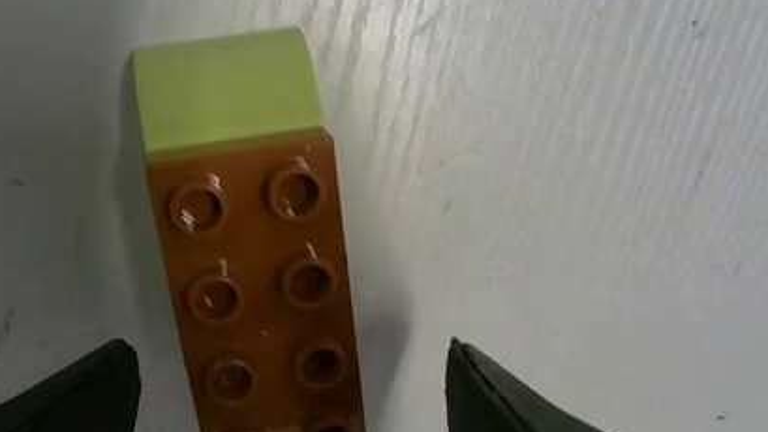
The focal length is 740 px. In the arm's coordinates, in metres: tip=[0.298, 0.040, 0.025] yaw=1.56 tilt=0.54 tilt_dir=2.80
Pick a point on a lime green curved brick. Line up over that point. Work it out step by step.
Lime green curved brick: pixel (233, 87)
Spot straight below the gripper: (288, 354)
Error right in the image ≈ -0.009 m
Error up in the image ≈ 0.053 m
Image right, in the arm's axes = (cos(yaw), sin(yaw)) = (cos(1.56), sin(1.56)) = (0.011, 1.000)
Image up, in the arm's axes = (-sin(yaw), cos(yaw)) = (-1.000, 0.011)
Move = error right × image right + error up × image up = -0.009 × (0.011, 1.000) + 0.053 × (-1.000, 0.011) = (-0.053, -0.008) m
New position = tip + move = (0.298, 0.040) + (-0.053, -0.008) = (0.245, 0.032) m
Length of the move = √((-0.053)² + (-0.008)²) = 0.054 m
Lined up to begin with (within 0.02 m)? 0.054 ≥ 0.02, so no
